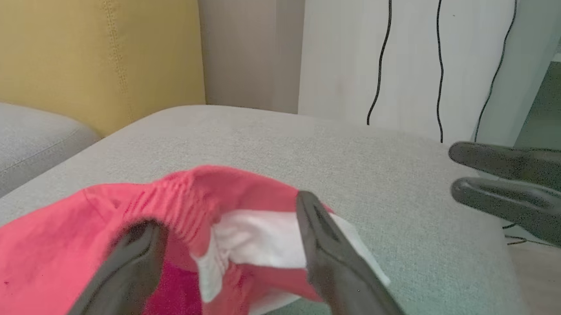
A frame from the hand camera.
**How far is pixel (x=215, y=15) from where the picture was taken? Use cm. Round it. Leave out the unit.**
76

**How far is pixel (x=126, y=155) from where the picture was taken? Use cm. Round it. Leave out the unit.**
38

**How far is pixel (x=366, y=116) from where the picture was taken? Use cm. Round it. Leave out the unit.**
99

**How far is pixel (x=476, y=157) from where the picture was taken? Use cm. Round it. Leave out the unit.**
17

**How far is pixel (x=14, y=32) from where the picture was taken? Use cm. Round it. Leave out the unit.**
57

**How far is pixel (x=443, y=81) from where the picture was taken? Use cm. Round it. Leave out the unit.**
88

